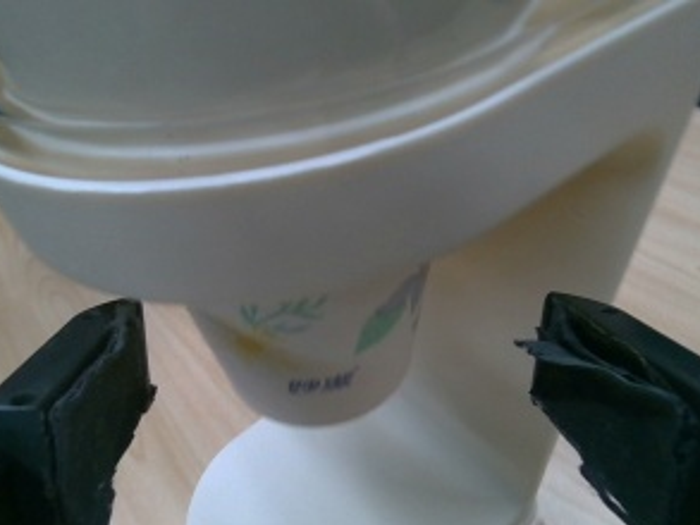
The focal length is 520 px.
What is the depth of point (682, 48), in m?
0.076
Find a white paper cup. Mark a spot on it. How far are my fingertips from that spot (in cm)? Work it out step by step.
Where the fingertips would meet: pixel (338, 316), depth ≈ 11.2 cm
White paper cup: pixel (311, 351), depth ≈ 10.4 cm
Ahead = object depth − fingertip depth = 10.4 − 11.2 = -0.8 cm
Right of the fingertips ≈ -0.6 cm
Down from the fingertips ≈ 0.7 cm
Straight-line distance = √(ahead² + right² + down²) = √((-0.8)² + (-0.6)² + 0.7²) = 1.2 cm
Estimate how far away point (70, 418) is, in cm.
6.8
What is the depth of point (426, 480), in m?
0.203
